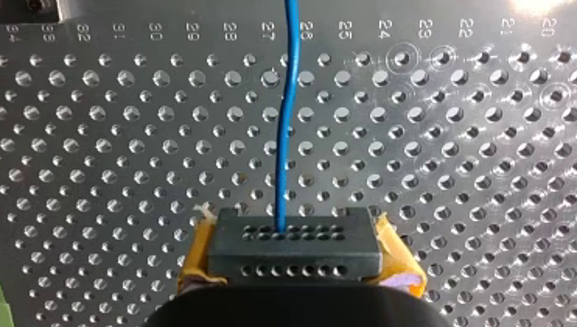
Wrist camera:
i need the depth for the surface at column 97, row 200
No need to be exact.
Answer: about 29 centimetres
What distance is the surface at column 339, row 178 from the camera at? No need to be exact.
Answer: about 27 centimetres
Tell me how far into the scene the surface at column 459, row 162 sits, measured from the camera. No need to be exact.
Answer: about 27 centimetres
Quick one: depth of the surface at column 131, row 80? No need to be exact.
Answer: about 26 centimetres
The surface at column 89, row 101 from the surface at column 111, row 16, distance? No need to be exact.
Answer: about 5 centimetres
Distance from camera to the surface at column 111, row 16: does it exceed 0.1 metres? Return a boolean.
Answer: true
